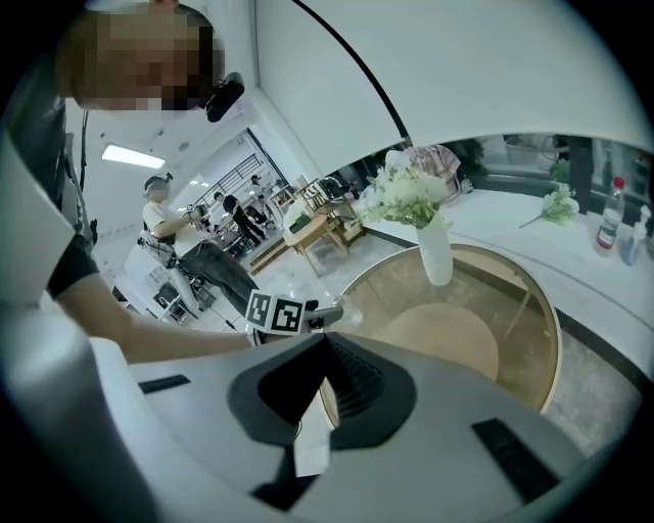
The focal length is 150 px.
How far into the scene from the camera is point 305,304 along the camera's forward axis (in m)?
0.274

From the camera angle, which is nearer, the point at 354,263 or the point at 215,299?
the point at 354,263

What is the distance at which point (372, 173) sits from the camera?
1588 mm

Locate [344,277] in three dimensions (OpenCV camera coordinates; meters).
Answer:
(0.171, 0.178, 1.449)

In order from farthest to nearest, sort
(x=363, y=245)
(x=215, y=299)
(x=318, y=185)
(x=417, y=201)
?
1. (x=215, y=299)
2. (x=363, y=245)
3. (x=318, y=185)
4. (x=417, y=201)

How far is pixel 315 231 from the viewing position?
1.467m

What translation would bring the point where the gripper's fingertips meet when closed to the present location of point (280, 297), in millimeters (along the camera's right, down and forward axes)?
(-70, 12, 141)

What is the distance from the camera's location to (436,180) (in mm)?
221

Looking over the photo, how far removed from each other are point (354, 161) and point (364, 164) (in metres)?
0.227

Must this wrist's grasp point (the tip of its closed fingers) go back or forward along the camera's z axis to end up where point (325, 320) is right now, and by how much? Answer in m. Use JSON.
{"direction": "forward", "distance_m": 0.209}

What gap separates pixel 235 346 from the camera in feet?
0.714

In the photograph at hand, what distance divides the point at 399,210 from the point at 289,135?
8.584 feet

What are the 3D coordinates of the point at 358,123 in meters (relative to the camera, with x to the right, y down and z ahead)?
(0.235, -1.015, 0.927)

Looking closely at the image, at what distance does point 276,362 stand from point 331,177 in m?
1.676

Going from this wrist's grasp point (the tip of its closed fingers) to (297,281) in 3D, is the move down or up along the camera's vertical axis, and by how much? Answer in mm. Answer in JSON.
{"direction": "down", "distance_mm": 234}

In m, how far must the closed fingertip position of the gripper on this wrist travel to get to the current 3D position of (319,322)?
0.215

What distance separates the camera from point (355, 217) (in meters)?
1.765

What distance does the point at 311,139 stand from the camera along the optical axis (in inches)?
68.04

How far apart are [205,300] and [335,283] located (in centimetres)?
393.0

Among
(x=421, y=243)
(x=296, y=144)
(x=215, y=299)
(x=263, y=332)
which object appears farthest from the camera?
(x=215, y=299)

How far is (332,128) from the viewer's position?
3.989ft

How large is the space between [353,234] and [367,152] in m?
0.906

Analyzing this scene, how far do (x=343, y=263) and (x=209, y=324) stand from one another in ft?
10.123

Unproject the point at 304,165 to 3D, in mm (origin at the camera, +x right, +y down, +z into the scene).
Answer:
(-359, -1462, 2214)

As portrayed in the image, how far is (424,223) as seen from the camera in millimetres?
270

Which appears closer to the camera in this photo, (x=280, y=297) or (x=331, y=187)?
(x=280, y=297)

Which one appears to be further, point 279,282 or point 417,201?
point 279,282
